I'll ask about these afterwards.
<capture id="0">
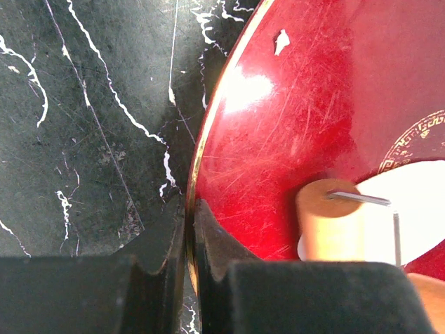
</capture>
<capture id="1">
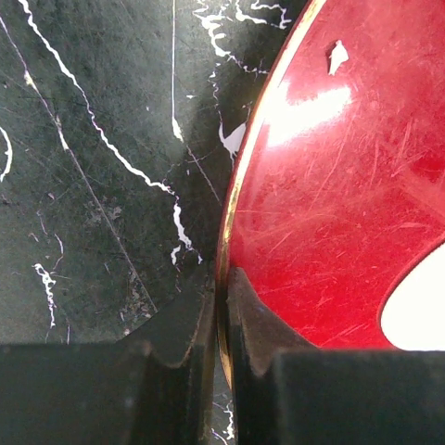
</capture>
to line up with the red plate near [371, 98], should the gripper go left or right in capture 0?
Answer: right
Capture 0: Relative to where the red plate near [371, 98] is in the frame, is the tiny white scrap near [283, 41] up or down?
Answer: up
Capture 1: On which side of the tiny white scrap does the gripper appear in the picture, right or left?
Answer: left
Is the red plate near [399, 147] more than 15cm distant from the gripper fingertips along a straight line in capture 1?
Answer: No.
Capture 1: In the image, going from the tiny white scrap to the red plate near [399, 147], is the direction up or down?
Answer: down
